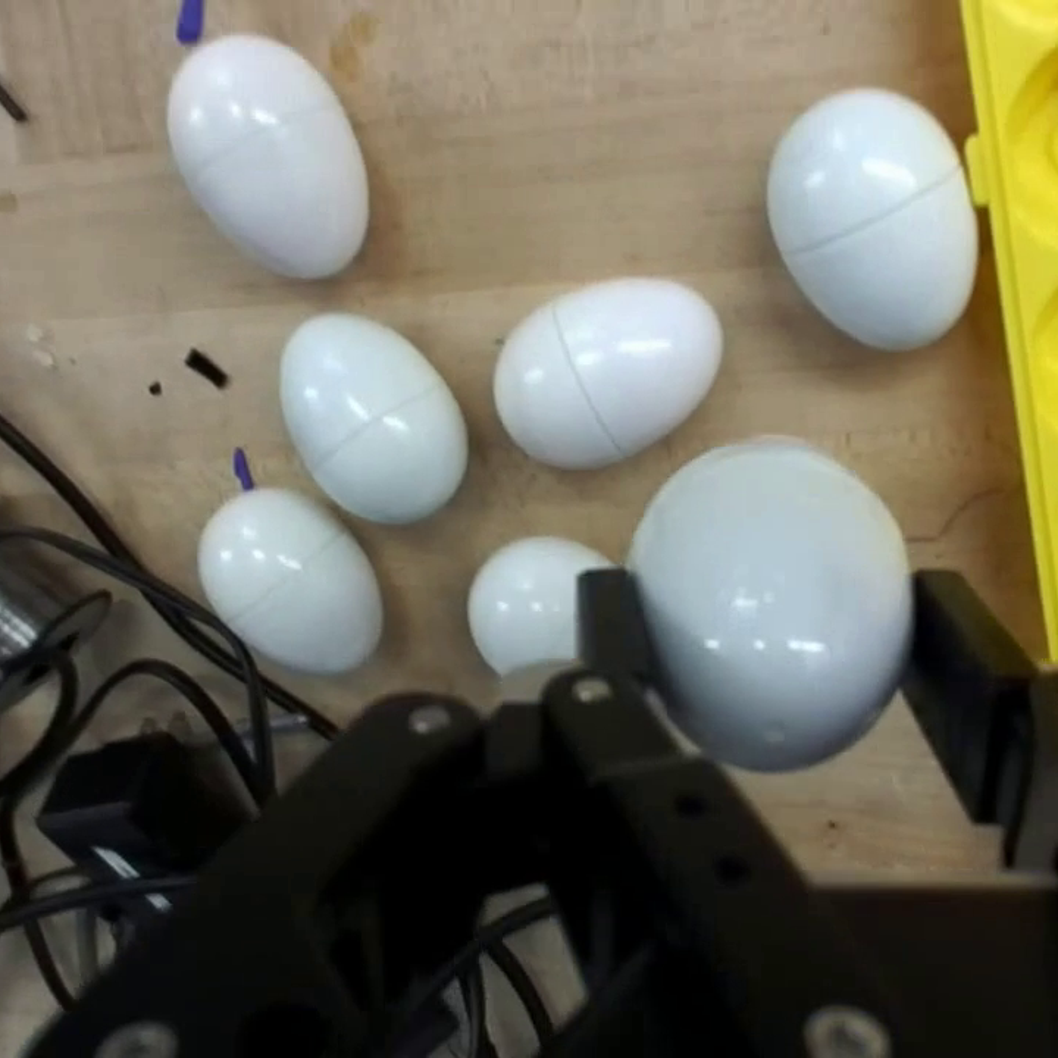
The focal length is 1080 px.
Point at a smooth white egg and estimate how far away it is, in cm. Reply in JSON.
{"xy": [368, 401], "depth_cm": 28.5}
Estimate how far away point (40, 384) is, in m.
0.349
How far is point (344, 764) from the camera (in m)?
0.109
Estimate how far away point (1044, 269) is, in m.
0.246
